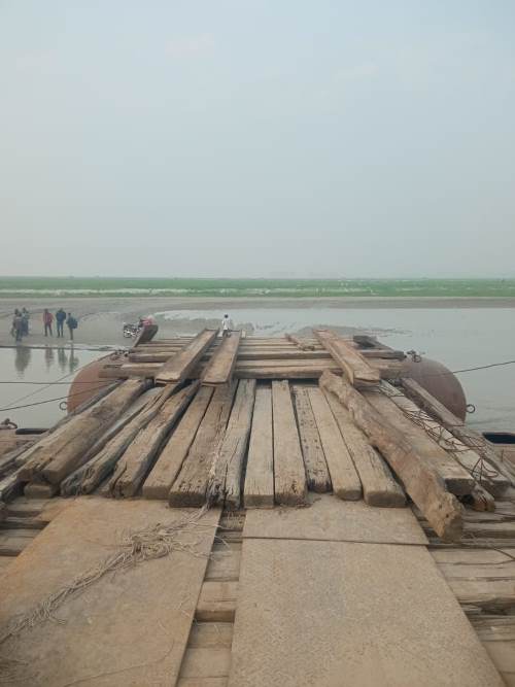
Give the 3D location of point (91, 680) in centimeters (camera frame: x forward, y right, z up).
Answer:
(154, -62, -125)

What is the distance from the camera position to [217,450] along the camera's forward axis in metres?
3.25

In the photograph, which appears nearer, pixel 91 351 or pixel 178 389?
pixel 178 389

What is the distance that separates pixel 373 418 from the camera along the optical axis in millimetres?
3504

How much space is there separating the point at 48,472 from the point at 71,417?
52.4 inches

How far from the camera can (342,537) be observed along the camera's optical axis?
91.2 inches

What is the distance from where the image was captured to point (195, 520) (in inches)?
97.7

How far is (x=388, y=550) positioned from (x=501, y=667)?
2.16 ft

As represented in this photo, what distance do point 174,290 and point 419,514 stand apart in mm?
60298

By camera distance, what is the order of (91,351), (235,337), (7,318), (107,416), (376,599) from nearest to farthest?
(376,599) < (107,416) < (235,337) < (91,351) < (7,318)

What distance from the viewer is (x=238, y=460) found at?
3.04m

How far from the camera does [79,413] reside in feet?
13.8

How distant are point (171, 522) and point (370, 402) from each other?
2639mm

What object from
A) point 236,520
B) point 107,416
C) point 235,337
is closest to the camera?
point 236,520

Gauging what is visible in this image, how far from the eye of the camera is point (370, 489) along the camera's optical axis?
2648mm

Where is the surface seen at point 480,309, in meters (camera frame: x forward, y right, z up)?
(32.97, 17.63, 2.69)

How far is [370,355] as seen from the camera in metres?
6.61

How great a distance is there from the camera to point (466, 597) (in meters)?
1.94

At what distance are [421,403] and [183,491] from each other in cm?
359

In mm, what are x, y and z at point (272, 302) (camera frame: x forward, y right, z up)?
(39062, 1399, 3858)

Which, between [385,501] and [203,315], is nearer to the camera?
[385,501]

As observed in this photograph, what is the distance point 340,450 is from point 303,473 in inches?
20.5

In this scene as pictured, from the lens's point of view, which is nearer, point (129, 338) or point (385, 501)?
point (385, 501)
